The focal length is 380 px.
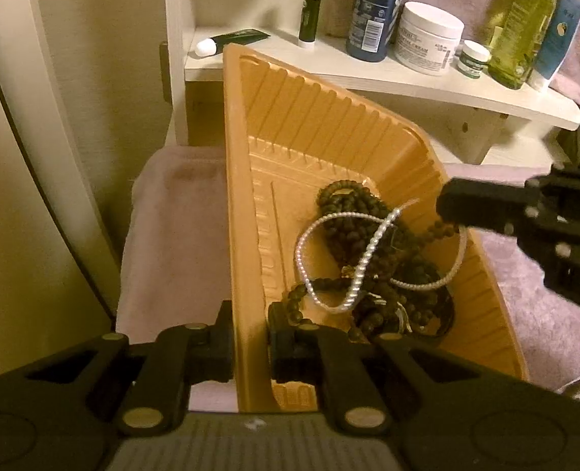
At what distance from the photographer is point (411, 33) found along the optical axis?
31.0cm

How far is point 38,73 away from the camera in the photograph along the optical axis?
11.94 inches

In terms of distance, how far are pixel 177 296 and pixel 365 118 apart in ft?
0.687

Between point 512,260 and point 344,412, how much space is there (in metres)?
0.345

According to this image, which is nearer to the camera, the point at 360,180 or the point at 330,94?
the point at 330,94

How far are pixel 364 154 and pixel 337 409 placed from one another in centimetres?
29.2

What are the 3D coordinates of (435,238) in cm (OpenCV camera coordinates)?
(11.4, 0.3, 27.8)

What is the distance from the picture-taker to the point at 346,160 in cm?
33.2

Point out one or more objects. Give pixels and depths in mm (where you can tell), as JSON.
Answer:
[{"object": "pinkish fuzzy cloth", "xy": [173, 220], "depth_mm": 304}, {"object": "white cream jar", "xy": [429, 37], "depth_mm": 301}, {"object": "lip balm stick", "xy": [309, 12], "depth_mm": 298}, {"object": "orange plastic tray", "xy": [315, 133], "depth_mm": 307}, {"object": "green bottle", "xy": [521, 22], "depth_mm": 301}, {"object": "white pearl string", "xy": [359, 271]}]

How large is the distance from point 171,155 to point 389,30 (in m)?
0.240

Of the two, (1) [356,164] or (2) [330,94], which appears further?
(1) [356,164]

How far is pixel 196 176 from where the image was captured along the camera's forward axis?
33.7 cm

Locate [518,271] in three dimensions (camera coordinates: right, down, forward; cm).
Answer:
(23.0, 3.8, 32.5)

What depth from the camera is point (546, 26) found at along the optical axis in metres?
0.293

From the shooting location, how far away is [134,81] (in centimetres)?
38.9

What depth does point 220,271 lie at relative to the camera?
28.3 cm

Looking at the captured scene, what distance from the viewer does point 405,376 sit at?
2.88 inches

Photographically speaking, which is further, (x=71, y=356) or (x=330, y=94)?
(x=330, y=94)
